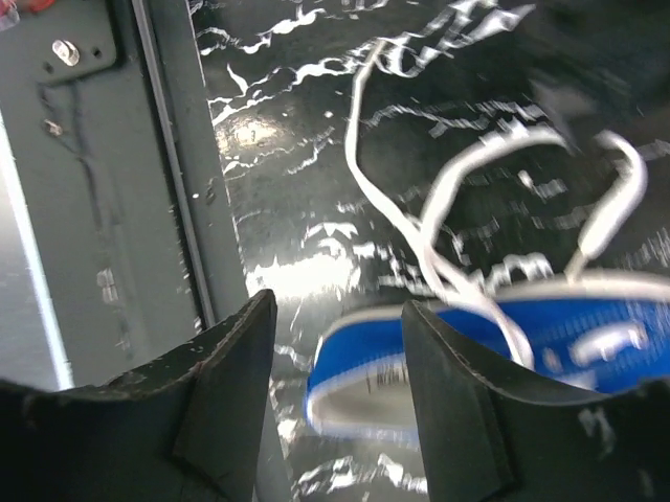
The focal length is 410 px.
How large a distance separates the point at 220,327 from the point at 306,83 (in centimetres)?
20.9

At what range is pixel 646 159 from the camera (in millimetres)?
243

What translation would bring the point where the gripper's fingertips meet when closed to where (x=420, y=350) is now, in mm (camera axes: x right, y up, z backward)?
(24, -7, 35)

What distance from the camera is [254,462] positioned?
4.66 inches

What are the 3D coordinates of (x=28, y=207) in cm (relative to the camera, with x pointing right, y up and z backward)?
(-23.7, 3.6, -30.9)

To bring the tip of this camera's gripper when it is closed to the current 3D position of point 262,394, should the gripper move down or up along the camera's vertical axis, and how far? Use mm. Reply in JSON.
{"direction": "down", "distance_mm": 24}

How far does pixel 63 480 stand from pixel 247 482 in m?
0.08

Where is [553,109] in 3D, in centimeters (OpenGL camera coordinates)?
(13.1, 8.9, -24.8)

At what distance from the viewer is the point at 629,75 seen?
0.24 m

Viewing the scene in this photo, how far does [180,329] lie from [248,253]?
7.9 cm

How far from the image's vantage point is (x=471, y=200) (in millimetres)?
262

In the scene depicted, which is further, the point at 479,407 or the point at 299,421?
the point at 299,421

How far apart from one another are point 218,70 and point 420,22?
0.450ft

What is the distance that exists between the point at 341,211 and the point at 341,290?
2.11 inches

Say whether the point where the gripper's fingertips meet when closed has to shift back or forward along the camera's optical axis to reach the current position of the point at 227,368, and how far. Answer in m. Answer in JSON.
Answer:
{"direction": "back", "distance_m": 0.059}

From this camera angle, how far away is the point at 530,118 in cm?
25.1

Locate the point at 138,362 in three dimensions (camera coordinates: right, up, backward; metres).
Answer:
(-0.153, -0.082, -0.310)

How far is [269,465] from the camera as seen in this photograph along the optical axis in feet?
1.02

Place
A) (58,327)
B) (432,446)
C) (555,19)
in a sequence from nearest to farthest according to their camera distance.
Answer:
(432,446) → (555,19) → (58,327)

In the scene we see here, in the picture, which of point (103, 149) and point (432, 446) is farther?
point (103, 149)

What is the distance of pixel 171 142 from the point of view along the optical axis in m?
0.30

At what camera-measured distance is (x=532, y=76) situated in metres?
0.25

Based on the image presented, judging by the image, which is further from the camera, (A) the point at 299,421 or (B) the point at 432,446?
(A) the point at 299,421

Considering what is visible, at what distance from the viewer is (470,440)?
0.232 ft

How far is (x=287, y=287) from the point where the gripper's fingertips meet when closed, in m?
0.14

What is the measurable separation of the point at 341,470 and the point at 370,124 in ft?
0.80

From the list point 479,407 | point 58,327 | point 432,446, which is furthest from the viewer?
point 58,327
